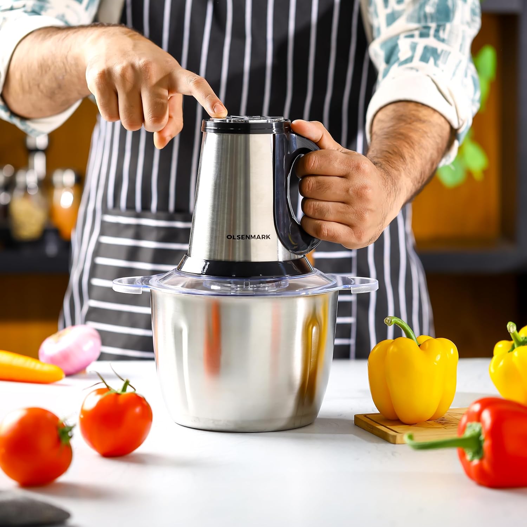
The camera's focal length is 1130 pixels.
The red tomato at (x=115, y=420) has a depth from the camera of 39 inches.
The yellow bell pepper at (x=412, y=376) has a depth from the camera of 42 inches.
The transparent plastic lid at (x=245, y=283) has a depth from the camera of 42 inches.
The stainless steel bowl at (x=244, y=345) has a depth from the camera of 41 inches.
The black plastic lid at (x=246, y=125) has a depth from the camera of 41 inches.
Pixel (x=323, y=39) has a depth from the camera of 60 inches.
